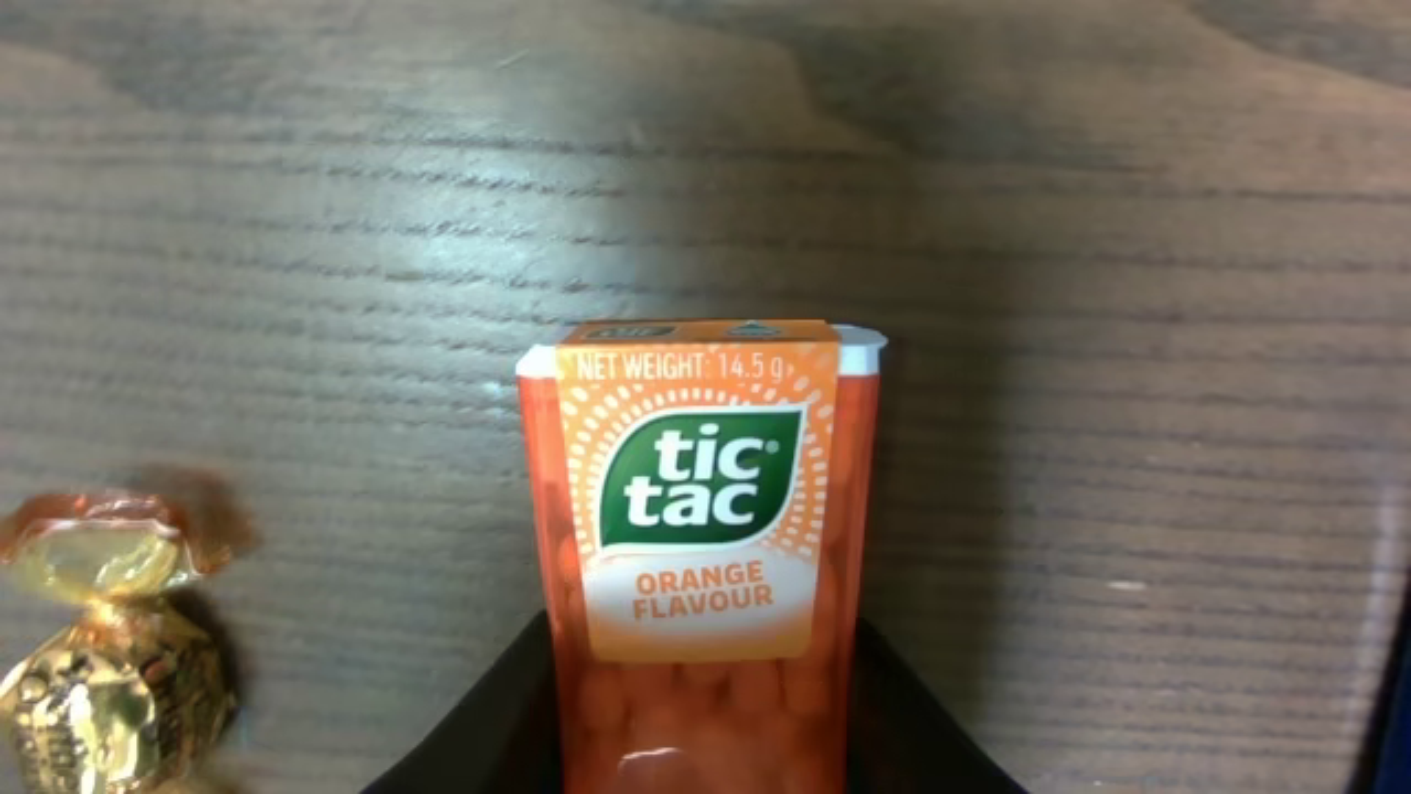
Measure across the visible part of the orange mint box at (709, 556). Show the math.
Real size ≈ 3.3 cm
Edge pixels: (541, 556), (860, 556)
Apparent size = 860 - 541 = 319 px
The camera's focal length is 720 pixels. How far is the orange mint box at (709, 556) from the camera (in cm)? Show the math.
Distance = focal length · real size / apparent size = 720 · 3.3 / 319 = 7.4 cm
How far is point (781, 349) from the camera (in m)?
0.07
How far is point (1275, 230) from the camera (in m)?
0.09
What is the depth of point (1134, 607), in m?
0.10
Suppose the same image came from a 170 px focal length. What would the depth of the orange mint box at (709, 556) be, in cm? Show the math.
Distance = focal length · real size / apparent size = 170 · 3.3 / 319 = 1.8 cm
